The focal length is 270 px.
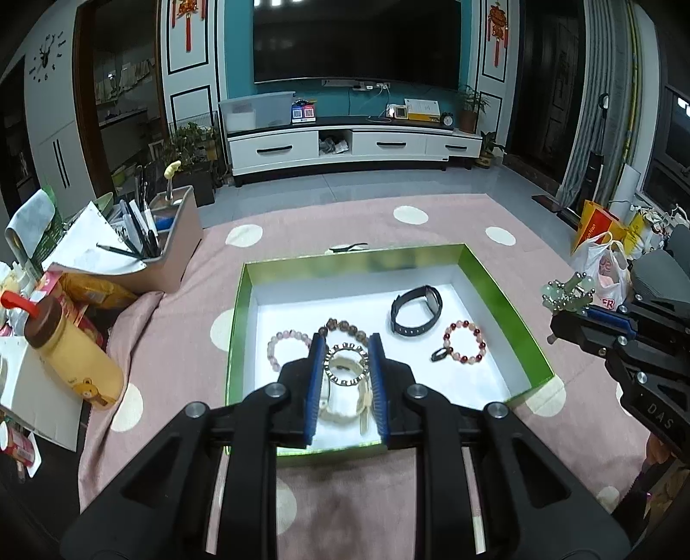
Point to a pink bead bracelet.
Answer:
[286,346]

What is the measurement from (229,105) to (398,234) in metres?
1.548

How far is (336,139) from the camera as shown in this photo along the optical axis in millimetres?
1780

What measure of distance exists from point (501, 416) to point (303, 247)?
1.306 ft

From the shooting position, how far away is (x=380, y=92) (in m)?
1.756

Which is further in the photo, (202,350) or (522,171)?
(522,171)

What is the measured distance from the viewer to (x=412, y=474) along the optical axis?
0.594 ft

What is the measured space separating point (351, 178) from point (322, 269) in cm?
163.3

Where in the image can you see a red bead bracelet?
[465,340]

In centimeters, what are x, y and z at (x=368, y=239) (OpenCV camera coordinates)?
(4.0, -5.7, 45.2)

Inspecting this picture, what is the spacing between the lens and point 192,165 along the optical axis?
4.923 ft

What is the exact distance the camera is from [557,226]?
1.473 metres

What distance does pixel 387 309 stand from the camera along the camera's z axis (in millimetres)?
331

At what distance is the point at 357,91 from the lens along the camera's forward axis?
172.5 cm

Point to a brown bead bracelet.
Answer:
[346, 325]

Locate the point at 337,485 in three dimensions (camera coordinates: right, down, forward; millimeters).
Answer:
(-6, 185, 176)

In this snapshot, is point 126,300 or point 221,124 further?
point 221,124

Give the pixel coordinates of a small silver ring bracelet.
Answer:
(346, 364)

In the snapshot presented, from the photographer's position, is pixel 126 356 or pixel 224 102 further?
pixel 224 102

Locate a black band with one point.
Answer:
[415, 314]

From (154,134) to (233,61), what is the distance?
87.22 inches

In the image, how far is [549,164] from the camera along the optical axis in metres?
1.969

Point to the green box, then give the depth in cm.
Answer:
(505, 305), 24.8 cm
